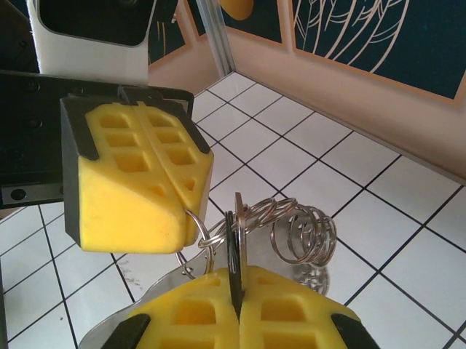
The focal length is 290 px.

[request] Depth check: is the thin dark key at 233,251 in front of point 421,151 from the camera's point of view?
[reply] Yes
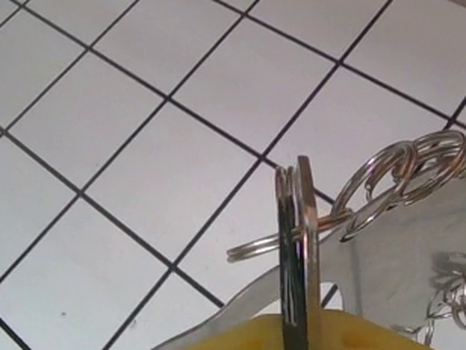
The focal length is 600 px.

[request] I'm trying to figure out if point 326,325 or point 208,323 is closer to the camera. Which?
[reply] Point 326,325
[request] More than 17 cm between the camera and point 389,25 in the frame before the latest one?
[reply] Yes
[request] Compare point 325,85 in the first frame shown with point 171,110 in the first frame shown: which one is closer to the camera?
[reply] Point 171,110 in the first frame shown
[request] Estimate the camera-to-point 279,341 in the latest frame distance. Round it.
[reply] 8 cm
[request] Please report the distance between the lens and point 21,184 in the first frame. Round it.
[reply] 13 cm
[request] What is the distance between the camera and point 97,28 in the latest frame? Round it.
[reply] 54 cm
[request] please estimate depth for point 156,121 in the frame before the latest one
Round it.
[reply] 12 cm
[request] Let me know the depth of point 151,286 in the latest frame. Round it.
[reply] 42 cm
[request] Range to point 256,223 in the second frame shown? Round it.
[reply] 42 cm
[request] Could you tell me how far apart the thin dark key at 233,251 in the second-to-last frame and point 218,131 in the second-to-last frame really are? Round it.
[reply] 60 cm
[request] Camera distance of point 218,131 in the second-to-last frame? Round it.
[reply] 66 cm
